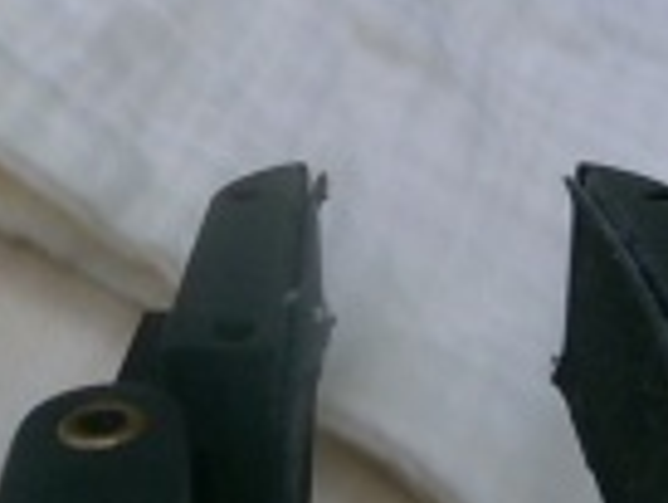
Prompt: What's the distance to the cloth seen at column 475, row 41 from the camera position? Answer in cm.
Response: It's roughly 19.2cm from the lens.

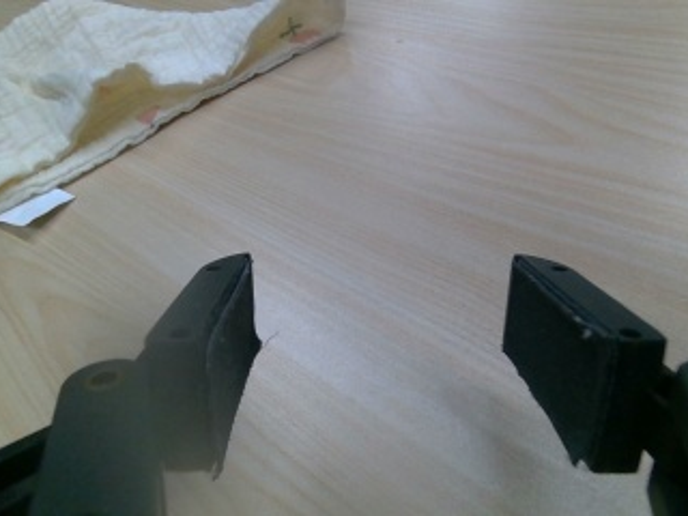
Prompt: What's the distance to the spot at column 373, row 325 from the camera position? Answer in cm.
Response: It's roughly 15.0cm from the lens.

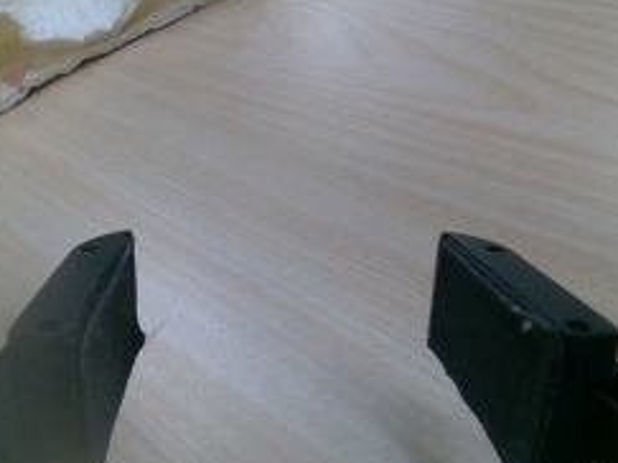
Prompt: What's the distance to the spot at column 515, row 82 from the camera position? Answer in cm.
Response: It's roughly 19.8cm from the lens.

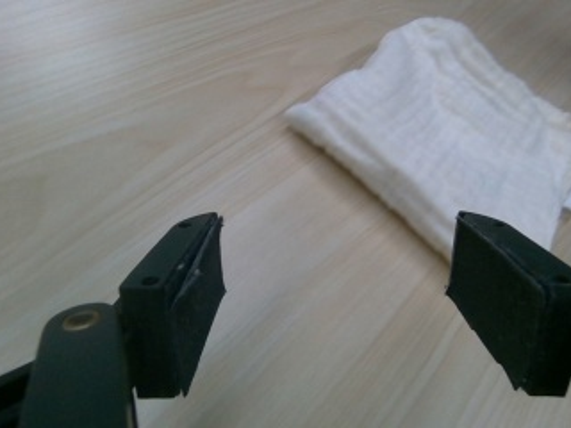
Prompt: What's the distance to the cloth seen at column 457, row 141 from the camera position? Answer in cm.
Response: It's roughly 22.0cm from the lens.

